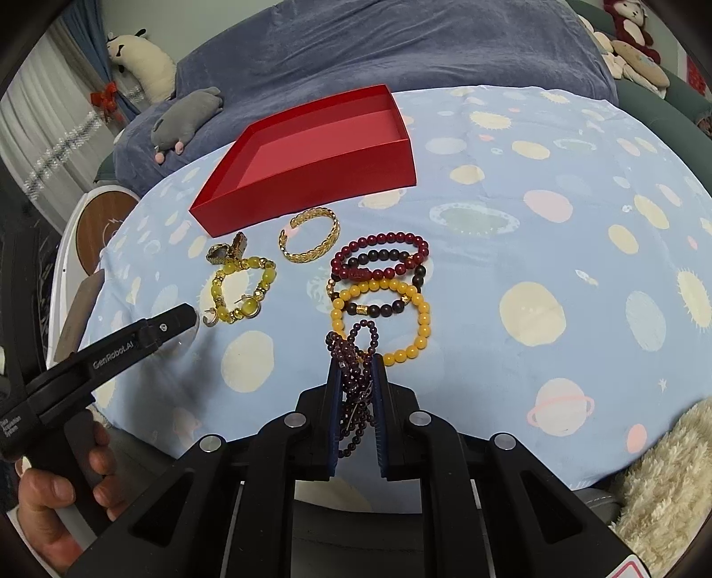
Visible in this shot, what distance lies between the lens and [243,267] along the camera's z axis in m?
0.245

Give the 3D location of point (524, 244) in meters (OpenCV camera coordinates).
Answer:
(0.126, -0.041, 0.177)

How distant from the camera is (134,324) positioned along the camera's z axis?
109mm

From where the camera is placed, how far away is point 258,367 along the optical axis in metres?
0.184

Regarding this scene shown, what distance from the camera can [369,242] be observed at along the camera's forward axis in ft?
0.704

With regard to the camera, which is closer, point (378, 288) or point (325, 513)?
point (325, 513)

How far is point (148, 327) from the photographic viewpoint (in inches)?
4.77

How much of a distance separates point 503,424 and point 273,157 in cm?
43.1

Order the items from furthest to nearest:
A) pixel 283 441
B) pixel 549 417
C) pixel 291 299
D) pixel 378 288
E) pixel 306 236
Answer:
pixel 306 236 > pixel 291 299 > pixel 378 288 > pixel 549 417 > pixel 283 441

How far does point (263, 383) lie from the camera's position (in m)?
0.176

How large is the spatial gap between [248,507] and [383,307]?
147mm

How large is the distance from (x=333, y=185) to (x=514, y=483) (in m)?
0.253

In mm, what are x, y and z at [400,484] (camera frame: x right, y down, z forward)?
(23, 99, 122)

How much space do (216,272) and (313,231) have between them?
0.112 meters

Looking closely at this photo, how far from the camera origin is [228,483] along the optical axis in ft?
0.183

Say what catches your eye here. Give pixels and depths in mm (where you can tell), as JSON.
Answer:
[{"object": "red box", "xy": [312, 151], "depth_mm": 340}, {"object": "blue planet-print cloth", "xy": [556, 222], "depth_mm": 178}, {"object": "dark purple bead strand", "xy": [354, 356]}]

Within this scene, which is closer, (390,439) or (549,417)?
(390,439)

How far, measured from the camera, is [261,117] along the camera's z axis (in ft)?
2.639
